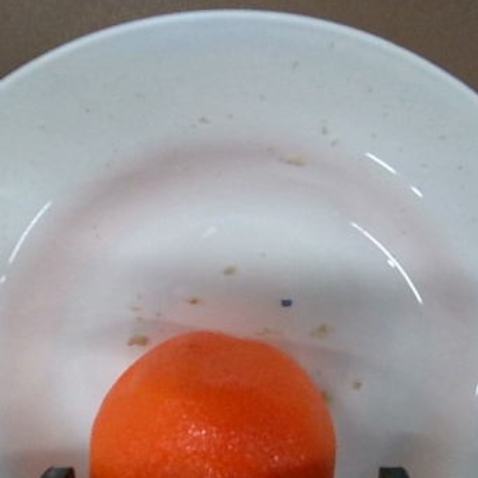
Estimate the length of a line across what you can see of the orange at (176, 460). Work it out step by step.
True span: about 6.5 cm
Endpoints: (90, 458), (333, 465)
Apparent span = sqrt((333 - 90)^2 + (465 - 458)^2) = 243 px
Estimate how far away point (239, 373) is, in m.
0.14
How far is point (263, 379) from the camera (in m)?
0.14
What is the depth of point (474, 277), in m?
0.17
